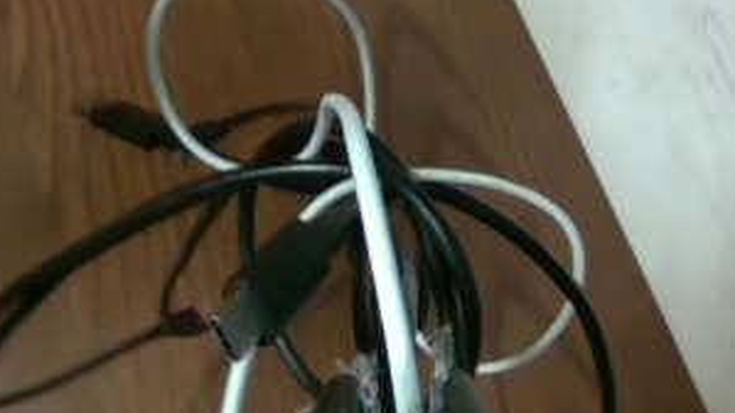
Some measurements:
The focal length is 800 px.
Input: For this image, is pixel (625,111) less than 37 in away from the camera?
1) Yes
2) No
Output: 1
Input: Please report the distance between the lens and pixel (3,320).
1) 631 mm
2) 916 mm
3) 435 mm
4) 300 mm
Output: 3
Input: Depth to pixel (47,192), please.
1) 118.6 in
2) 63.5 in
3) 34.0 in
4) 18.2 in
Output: 4
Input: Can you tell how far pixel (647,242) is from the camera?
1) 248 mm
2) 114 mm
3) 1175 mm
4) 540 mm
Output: 4
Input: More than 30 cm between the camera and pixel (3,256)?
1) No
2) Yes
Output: 2
